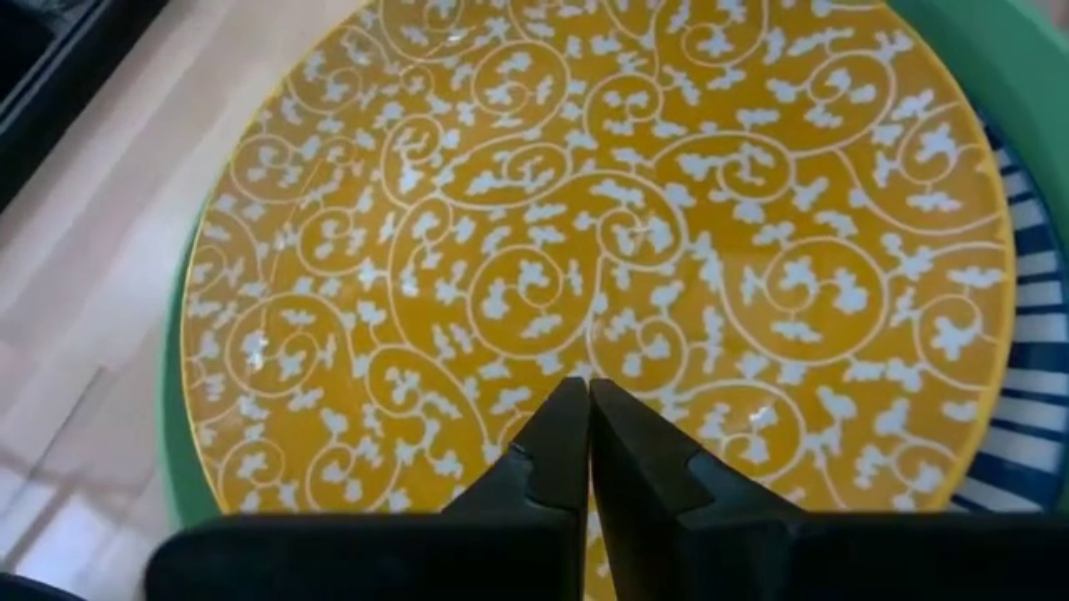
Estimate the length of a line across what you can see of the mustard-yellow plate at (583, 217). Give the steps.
True size ≈ 21.4 cm
Edge pixels: (191, 256), (1014, 256)
Size in the image = 1014 - 191 = 823 px
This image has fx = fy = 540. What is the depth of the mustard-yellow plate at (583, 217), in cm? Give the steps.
Distance from the camera = focal length · true size / size in the image = 540 · 21.4 / 823 = 14.0 cm
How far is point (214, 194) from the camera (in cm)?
17.0
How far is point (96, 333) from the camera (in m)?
0.224
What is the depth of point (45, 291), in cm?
24.2
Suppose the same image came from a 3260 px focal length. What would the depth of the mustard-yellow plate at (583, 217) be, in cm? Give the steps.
Distance from the camera = focal length · true size / size in the image = 3260 · 21.4 / 823 = 84.8 cm
